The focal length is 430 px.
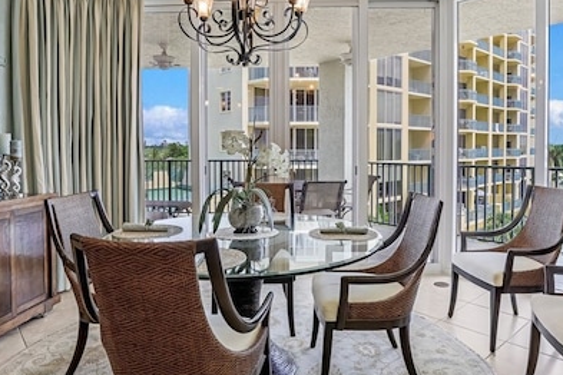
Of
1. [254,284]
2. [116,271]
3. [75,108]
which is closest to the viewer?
[116,271]

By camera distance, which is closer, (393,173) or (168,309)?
(168,309)

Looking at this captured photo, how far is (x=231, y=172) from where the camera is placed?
4407 mm

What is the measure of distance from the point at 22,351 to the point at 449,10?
4.21 m

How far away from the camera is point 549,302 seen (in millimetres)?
2100

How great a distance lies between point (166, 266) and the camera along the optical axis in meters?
1.36

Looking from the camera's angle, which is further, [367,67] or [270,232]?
[367,67]

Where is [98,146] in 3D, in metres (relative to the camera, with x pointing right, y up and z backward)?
(-1.64, 0.38, -3.94)

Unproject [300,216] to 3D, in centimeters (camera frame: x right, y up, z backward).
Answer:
(14, -20, -308)

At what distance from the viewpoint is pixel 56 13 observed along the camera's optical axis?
11.8 feet

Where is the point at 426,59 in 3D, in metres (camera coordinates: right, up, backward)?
(1.40, 1.24, -3.95)

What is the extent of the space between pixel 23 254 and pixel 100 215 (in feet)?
2.45

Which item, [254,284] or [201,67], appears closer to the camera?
[254,284]

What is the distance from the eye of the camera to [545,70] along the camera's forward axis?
3257 millimetres

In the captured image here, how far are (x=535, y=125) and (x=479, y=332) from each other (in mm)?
1733

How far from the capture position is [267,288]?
3.79m

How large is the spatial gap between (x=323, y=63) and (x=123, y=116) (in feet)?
6.34

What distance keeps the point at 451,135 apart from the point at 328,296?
2.41 meters

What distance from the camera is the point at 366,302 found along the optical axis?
2.12 m

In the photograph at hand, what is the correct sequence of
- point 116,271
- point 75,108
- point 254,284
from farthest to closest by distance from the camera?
point 75,108 > point 254,284 > point 116,271

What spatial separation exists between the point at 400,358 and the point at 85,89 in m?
3.31

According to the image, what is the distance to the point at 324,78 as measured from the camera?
405 cm

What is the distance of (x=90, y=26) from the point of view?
151 inches
